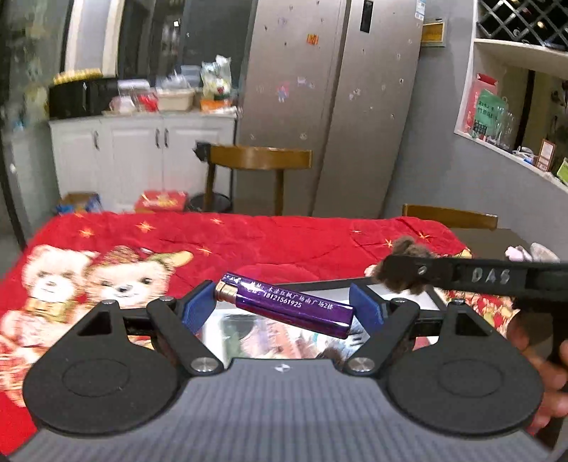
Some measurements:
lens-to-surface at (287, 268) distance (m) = 0.41
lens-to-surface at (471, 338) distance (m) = 0.06
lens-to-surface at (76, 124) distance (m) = 1.25
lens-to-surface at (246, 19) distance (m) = 1.53
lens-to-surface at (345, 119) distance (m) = 1.28
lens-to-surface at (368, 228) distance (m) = 0.56
